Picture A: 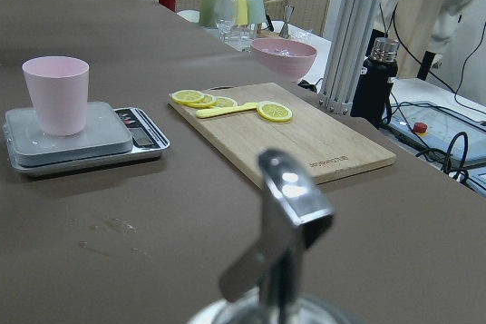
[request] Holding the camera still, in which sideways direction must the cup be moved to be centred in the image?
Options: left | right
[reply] right
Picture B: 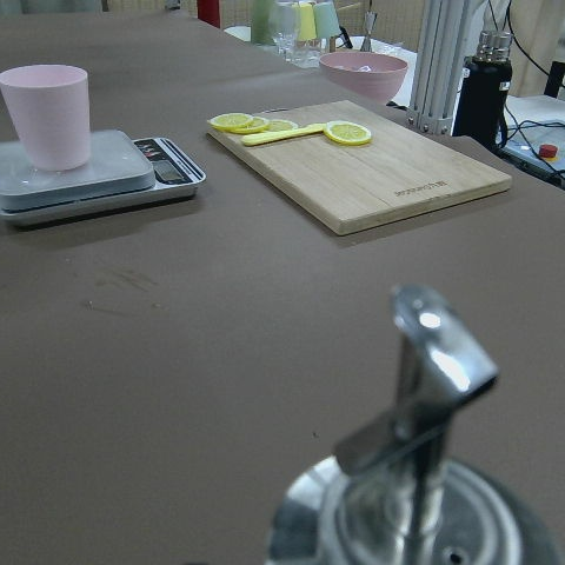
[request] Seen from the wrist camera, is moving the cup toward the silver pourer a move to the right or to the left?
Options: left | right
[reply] right
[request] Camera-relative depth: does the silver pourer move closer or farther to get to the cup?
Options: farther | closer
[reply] farther
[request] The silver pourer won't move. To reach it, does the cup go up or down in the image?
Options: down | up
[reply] down
